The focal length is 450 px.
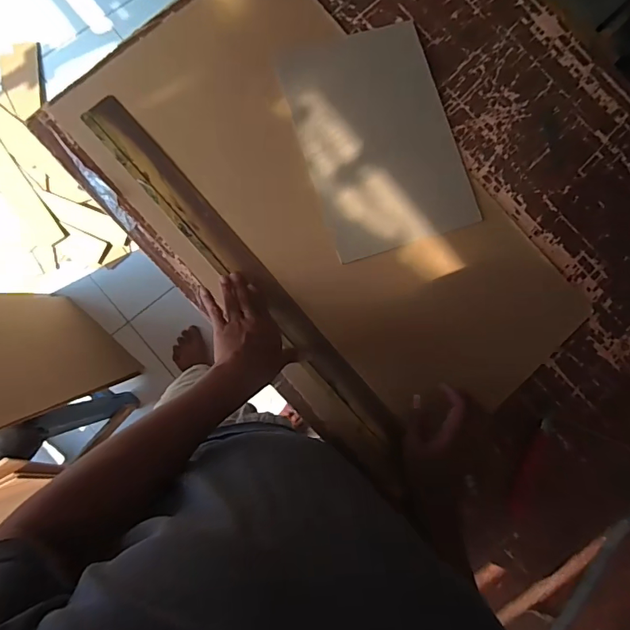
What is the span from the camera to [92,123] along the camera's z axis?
65.8 cm

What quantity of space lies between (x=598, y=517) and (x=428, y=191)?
1.829 ft

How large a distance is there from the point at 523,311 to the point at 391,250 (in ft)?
0.735

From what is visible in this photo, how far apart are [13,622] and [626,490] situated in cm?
76.8

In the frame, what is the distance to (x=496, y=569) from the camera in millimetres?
658

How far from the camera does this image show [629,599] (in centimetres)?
66.6

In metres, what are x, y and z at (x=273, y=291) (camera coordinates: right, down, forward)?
(-0.060, -0.034, 0.655)

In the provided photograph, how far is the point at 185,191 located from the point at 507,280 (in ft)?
1.665

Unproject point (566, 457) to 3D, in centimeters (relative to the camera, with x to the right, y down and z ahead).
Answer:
(38.4, 21.7, 68.2)

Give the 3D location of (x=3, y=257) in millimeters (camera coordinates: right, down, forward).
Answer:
(-1045, -194, 1501)

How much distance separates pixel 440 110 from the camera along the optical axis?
695 mm

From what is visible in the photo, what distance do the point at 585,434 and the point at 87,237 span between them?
5.000ft

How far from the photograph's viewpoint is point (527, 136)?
736 mm

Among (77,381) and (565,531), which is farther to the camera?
(77,381)

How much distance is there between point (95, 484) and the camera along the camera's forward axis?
0.402 meters

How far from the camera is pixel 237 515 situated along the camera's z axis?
30.2cm

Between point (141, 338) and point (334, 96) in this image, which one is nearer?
point (334, 96)

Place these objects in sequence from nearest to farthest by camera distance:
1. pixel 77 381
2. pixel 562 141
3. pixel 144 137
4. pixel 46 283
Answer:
pixel 144 137 → pixel 562 141 → pixel 77 381 → pixel 46 283

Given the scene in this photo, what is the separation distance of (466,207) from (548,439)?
37.4cm

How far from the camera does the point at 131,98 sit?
672 millimetres

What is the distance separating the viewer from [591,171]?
0.738 m

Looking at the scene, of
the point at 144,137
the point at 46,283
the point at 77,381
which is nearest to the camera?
the point at 144,137

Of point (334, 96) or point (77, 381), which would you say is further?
point (77, 381)
